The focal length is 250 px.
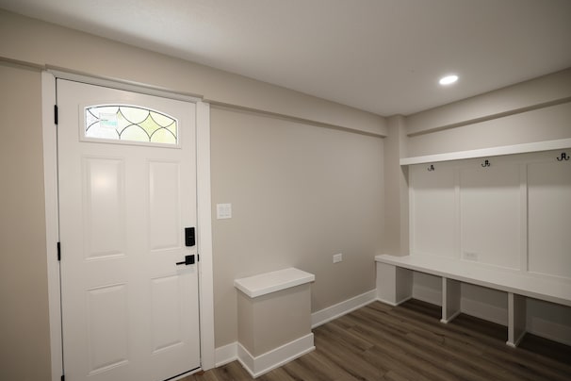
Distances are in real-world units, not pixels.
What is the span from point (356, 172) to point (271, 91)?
5.36 feet

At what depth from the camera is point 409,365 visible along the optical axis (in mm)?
2232

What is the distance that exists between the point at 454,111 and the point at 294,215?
2369 millimetres

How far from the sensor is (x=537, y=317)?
2652mm

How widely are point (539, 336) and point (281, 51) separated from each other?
3.83 m

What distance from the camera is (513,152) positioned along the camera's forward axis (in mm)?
2609

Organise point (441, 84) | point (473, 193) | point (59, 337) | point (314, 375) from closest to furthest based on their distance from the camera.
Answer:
point (59, 337) → point (314, 375) → point (441, 84) → point (473, 193)

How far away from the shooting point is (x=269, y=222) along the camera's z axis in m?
2.65

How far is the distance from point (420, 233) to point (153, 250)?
3.45 meters

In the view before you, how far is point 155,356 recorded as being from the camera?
202 centimetres

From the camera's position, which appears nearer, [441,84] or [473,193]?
[441,84]

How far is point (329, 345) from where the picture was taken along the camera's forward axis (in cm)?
256

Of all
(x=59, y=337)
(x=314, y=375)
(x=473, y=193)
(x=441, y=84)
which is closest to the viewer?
(x=59, y=337)

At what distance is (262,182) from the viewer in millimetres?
2596

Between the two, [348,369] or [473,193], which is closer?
[348,369]

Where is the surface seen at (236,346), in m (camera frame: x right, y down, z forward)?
(-0.46, 1.48, 2.39)

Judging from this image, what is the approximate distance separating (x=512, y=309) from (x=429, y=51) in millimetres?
2578

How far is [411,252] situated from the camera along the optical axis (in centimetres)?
374

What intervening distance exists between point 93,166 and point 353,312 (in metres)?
3.24

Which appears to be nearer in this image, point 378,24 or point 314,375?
point 378,24

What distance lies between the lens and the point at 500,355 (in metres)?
2.35

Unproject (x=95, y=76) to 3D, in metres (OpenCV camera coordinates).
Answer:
(-1.33, -0.80, 1.79)

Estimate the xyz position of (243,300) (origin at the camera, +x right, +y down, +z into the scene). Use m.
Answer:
(-0.38, 1.00, 2.29)
